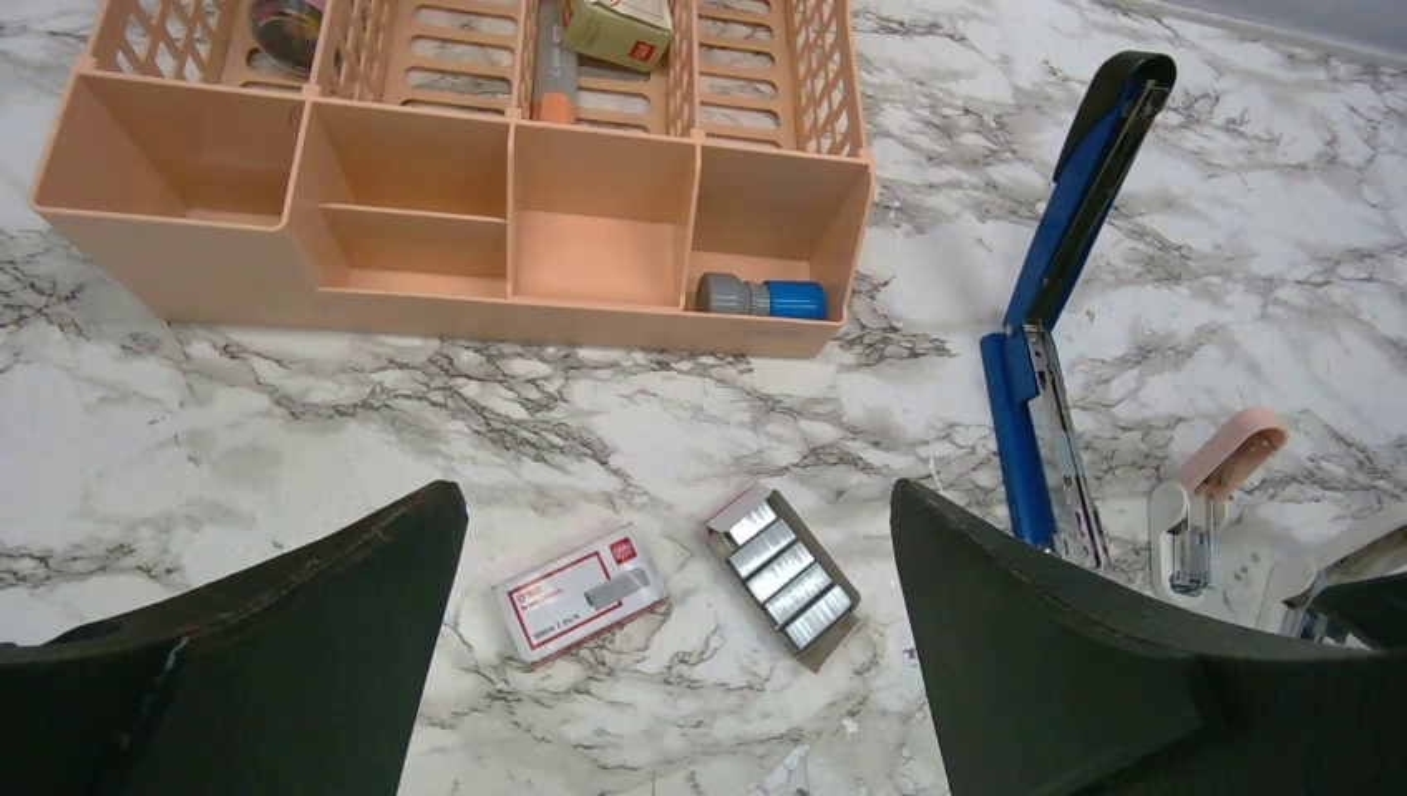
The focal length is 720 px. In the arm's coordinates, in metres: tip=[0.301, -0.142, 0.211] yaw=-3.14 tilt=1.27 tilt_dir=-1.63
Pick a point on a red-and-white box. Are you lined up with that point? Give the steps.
Red-and-white box: pixel (573, 597)
Spot straight below the gripper: (603, 604)
Error right in the picture: about -0.013 m
Error up in the picture: about 0.002 m
Picture right, in the arm's axes = (cos(yaw), sin(yaw)) = (cos(-3.14), sin(-3.14)) = (-1.000, -0.002)
Picture up, in the arm's axes = (-sin(yaw), cos(yaw)) = (0.002, -1.000)
Move = error right * picture right + error up * picture up = -0.013 * (-1.000, -0.002) + 0.002 * (0.002, -1.000) = (0.013, -0.002) m
Goal = tip + move = (0.301, -0.142) + (0.013, -0.002) = (0.314, -0.144) m
Length of the move = sqrt(0.013^2 + (-0.002)^2) = 0.013 m
Lined up (within 0.02 m)? 0.013 < 0.02, so yes
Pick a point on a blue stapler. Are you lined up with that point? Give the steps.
Blue stapler: pixel (1125, 98)
Spot straight below the gripper: (603, 604)
Error right in the picture: about 0.212 m
Error up in the picture: about 0.211 m
Picture right, in the arm's axes = (cos(yaw), sin(yaw)) = (cos(-3.14), sin(-3.14)) = (-1.000, -0.002)
Picture up, in the arm's axes = (-sin(yaw), cos(yaw)) = (0.002, -1.000)
Move = error right * picture right + error up * picture up = 0.212 * (-1.000, -0.002) + 0.211 * (0.002, -1.000) = (-0.212, -0.211) m
Goal = tip + move = (0.301, -0.142) + (-0.212, -0.211) = (0.089, -0.353) m
Length of the move = sqrt((-0.212)^2 + (-0.211)^2) = 0.299 m
Lined up (within 0.02 m)? 0.299 >= 0.02, so no
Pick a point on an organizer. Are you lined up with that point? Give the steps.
Organizer: pixel (462, 191)
Spot straight below the gripper: (603, 604)
Error right in the picture: about -0.079 m
Error up in the picture: about 0.184 m
Picture right, in the arm's axes = (cos(yaw), sin(yaw)) = (cos(-3.14), sin(-3.14)) = (-1.000, -0.002)
Picture up, in the arm's axes = (-sin(yaw), cos(yaw)) = (0.002, -1.000)
Move = error right * picture right + error up * picture up = -0.079 * (-1.000, -0.002) + 0.184 * (0.002, -1.000) = (0.079, -0.184) m
Goal = tip + move = (0.301, -0.142) + (0.079, -0.184) = (0.380, -0.326) m
Length of the move = sqrt(0.079^2 + (-0.184)^2) = 0.200 m
Lined up (within 0.02 m)? 0.200 >= 0.02, so no
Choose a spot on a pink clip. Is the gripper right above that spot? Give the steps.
Pink clip: pixel (1253, 435)
Spot straight below the gripper: (603, 604)
Error right in the picture: about 0.318 m
Error up in the picture: about 0.083 m
Picture right, in the arm's axes = (cos(yaw), sin(yaw)) = (cos(-3.14), sin(-3.14)) = (-1.000, -0.002)
Picture up, in the arm's axes = (-sin(yaw), cos(yaw)) = (0.002, -1.000)
Move = error right * picture right + error up * picture up = 0.318 * (-1.000, -0.002) + 0.083 * (0.002, -1.000) = (-0.318, -0.084) m
Goal = tip + move = (0.301, -0.142) + (-0.318, -0.084) = (-0.017, -0.226) m
Length of the move = sqrt((-0.318)^2 + (-0.084)^2) = 0.329 m
Lined up (within 0.02 m)? 0.329 >= 0.02, so no
